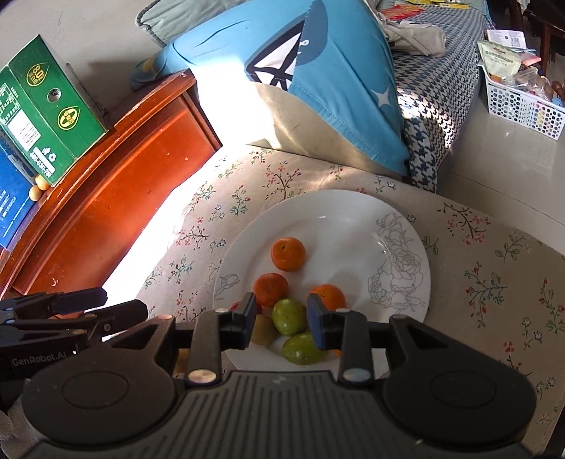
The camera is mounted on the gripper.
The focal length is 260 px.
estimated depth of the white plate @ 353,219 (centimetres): 25.1
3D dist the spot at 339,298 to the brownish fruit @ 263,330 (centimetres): 6.7
